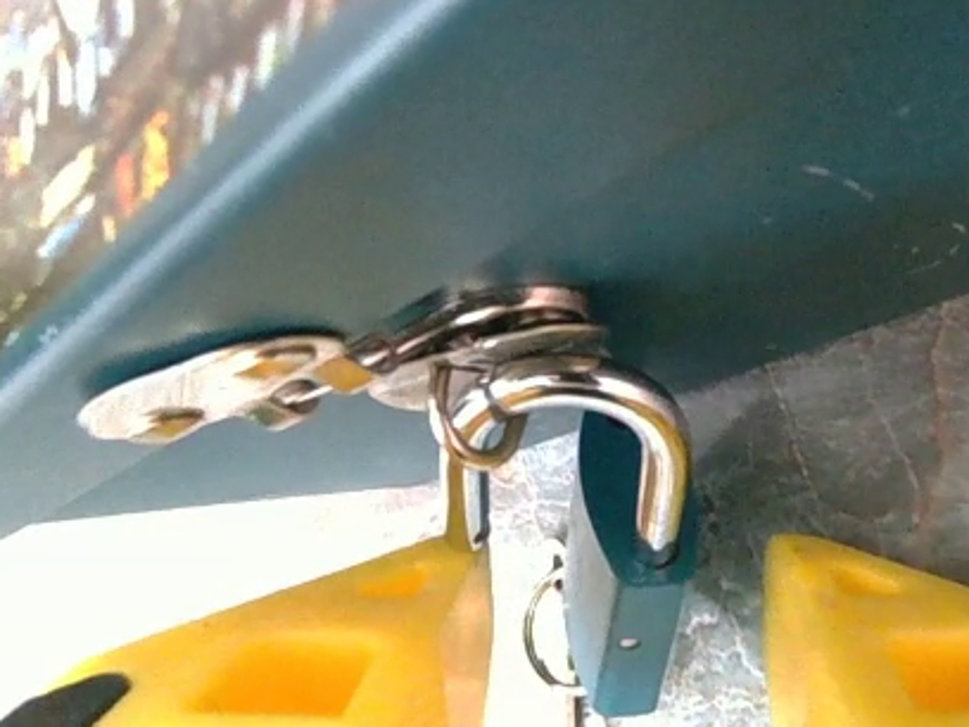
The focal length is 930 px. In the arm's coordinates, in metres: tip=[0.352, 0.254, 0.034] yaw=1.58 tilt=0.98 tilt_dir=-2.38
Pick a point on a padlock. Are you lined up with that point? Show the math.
Padlock: at (625, 588)
Spot straight below the gripper: (630, 579)
Offset right in the picture ~ 0.002 m
Offset up in the picture ~ 0.000 m
Picture right, in the arm's axes = (cos(yaw), sin(yaw)) = (cos(1.58), sin(1.58)) = (-0.009, 1.000)
Picture up, in the arm's axes = (-sin(yaw), cos(yaw)) = (-1.000, -0.009)
Move = offset right * picture right + offset up * picture up = 0.002 * (-0.009, 1.000) + 0.000 * (-1.000, -0.009) = (0.000, 0.002) m
Target = tip + move = (0.352, 0.254) + (0.000, 0.002) = (0.352, 0.256) m
Length of the move = sqrt(0.000**2 + 0.002**2) = 0.002 m
Lined up (within 0.02 m)? 0.002 < 0.02, so yes
